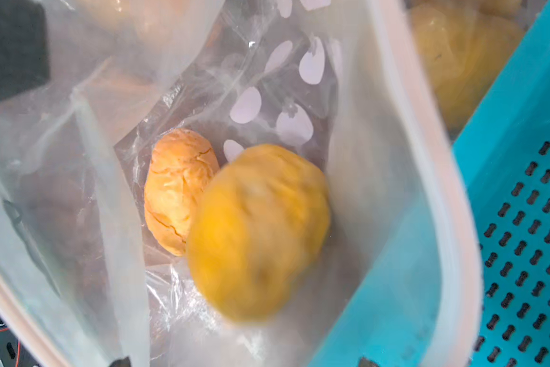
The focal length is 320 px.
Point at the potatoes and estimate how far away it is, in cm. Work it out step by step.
Position in the image: (177, 190)
Endpoints: (154, 236), (196, 133)
Apparent size = sqrt((196 - 154)^2 + (236 - 133)^2) = 111 px
Actual size: about 7.5 cm
Depth = focal length * actual size / apparent size = 320 * 7.5 / 111 = 21.6 cm
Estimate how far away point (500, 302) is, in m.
0.198
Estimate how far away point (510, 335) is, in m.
0.195
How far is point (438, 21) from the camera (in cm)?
17.5
